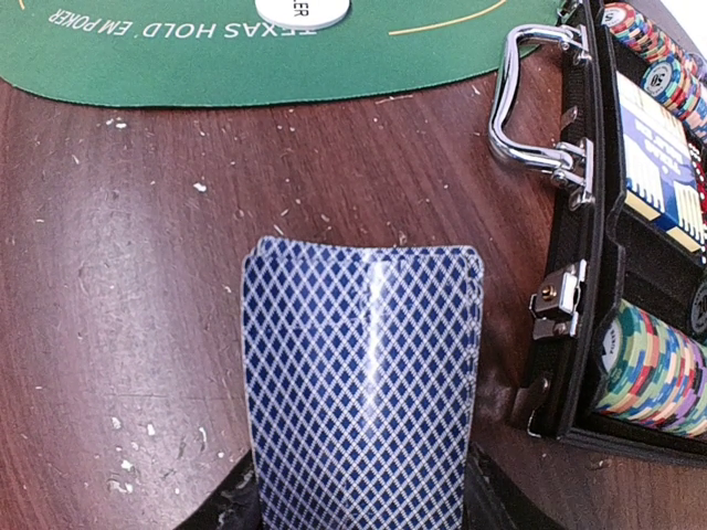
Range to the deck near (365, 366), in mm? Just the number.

82

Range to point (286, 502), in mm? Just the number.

75

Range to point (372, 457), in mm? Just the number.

78

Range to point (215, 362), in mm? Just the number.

112

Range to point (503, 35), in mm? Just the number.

175

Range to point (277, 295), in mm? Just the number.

84

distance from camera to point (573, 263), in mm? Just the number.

119

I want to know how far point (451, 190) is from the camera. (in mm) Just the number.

143

